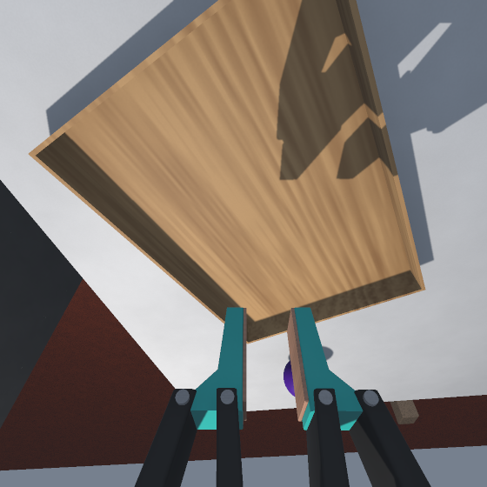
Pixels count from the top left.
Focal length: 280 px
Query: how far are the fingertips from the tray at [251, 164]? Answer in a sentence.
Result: I estimate 0.084 m.
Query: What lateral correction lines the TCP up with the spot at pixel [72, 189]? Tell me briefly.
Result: Roughly 0.101 m left for the spot at pixel [72, 189].
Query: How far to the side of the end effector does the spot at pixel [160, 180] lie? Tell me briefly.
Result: 0.060 m left, more or less.
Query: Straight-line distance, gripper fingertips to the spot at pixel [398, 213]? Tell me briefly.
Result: Approximately 0.105 m.
